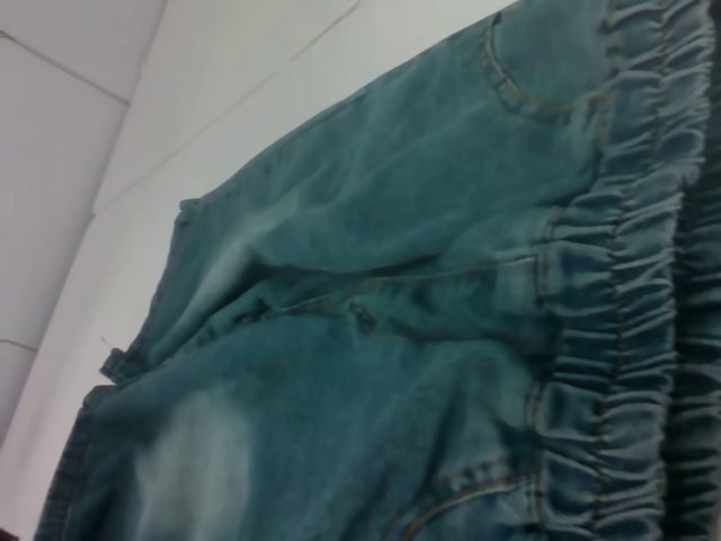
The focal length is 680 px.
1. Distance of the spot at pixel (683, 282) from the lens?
The picture puts the spot at pixel (683, 282) at a depth of 8.4 inches.
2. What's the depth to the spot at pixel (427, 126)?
The camera depth at the spot at pixel (427, 126) is 13.4 inches.
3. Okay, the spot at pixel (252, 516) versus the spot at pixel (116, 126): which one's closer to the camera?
Weighing the spot at pixel (252, 516) against the spot at pixel (116, 126) for camera distance, the nearer is the spot at pixel (252, 516).
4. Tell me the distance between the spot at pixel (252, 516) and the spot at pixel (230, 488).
Going straight from the spot at pixel (252, 516) to the spot at pixel (230, 488) covers 1.3 inches.
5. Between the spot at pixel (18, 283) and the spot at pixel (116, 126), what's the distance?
In the real scene, the spot at pixel (18, 283) and the spot at pixel (116, 126) are separated by 10.6 inches, point to point.
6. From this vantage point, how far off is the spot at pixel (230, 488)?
The spot at pixel (230, 488) lies at roughly 14.8 inches from the camera.
